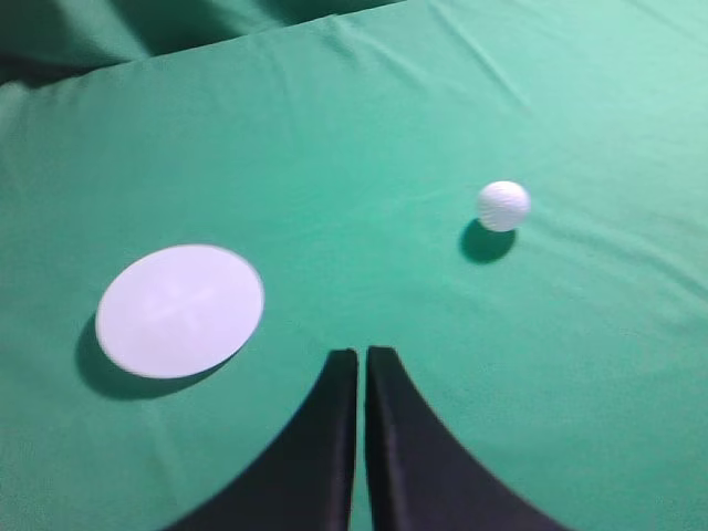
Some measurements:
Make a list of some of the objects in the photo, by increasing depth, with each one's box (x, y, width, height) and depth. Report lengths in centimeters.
1. white plate: [96, 244, 168, 134], 40.8 cm
2. white ball: [478, 181, 52, 51], 41.8 cm

